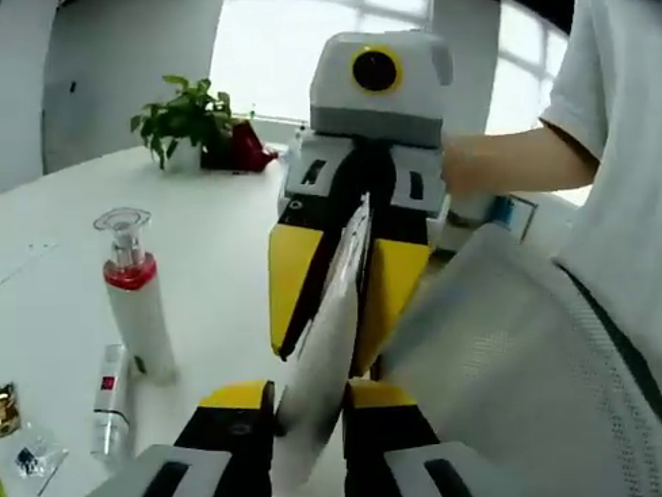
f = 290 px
Question: At which pixel can you see a pump bottle, and how far away, in centimeters?
Answer: (137, 310), 17.5 centimeters

Question: is there a potted plant here
Answer: yes

